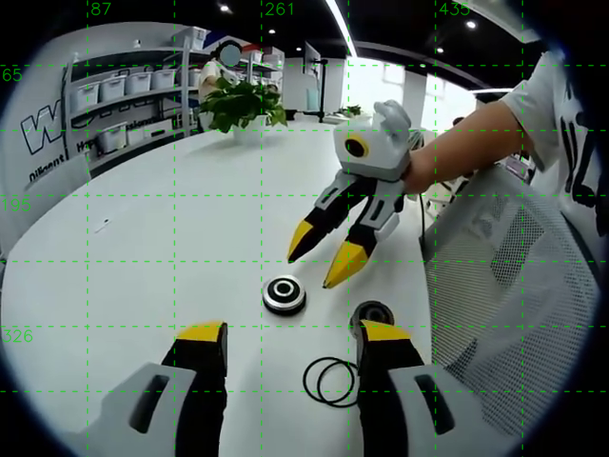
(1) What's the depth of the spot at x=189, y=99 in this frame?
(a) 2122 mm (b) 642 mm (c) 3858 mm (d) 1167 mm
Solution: (a) 2122 mm
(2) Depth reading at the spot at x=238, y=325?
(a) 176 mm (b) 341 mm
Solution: (a) 176 mm
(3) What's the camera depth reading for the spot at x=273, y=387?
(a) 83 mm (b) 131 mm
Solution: (b) 131 mm
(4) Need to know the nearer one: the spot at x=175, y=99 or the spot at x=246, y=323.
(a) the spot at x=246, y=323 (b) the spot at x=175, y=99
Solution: (a) the spot at x=246, y=323
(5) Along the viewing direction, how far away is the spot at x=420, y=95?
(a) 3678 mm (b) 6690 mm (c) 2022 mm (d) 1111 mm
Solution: (a) 3678 mm
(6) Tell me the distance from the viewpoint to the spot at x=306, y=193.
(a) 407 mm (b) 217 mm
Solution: (a) 407 mm
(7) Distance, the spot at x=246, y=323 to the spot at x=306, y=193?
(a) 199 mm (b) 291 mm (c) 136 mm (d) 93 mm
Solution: (b) 291 mm
